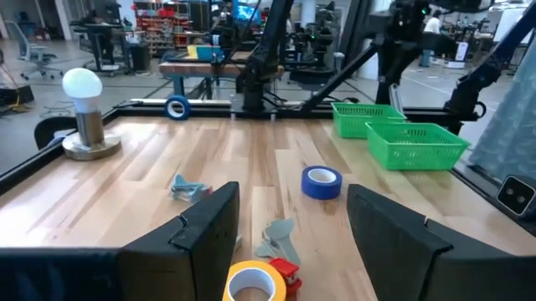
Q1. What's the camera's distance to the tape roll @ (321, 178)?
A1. Roughly 16.8 inches

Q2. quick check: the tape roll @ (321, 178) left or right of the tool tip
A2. Right

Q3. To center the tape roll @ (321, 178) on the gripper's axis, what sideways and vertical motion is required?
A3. Right: 2.7 inches / down: 5.0 inches

